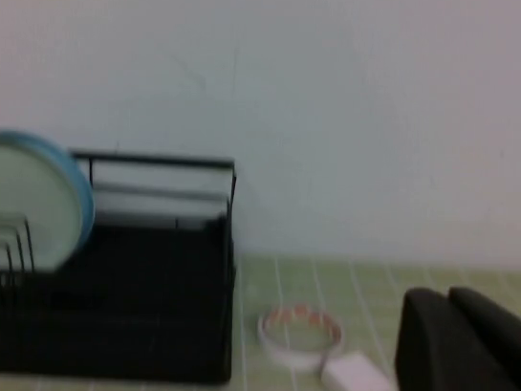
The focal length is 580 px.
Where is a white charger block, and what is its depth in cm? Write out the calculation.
Position in the image: (350, 372)
Edge pixels: (323, 371), (380, 371)
Size in pixels = 380 − 323 = 57 px
True size ≈ 5.3 cm
Distance = focal length × true size ÷ size in pixels = 580 × 5.3 ÷ 57 = 53.9 cm
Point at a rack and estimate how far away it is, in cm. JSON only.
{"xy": [137, 307], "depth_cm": 63.2}
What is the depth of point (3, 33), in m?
0.689
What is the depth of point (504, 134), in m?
0.708
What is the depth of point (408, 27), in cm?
66.3
